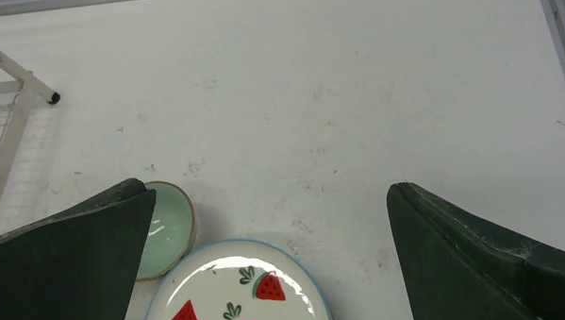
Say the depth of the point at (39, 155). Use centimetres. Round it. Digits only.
66
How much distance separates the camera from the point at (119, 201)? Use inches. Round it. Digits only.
5
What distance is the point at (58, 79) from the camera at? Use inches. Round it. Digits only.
28
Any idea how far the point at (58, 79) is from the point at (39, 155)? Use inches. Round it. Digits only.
6
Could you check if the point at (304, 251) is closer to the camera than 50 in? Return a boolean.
True
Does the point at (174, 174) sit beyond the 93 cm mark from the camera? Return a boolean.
False
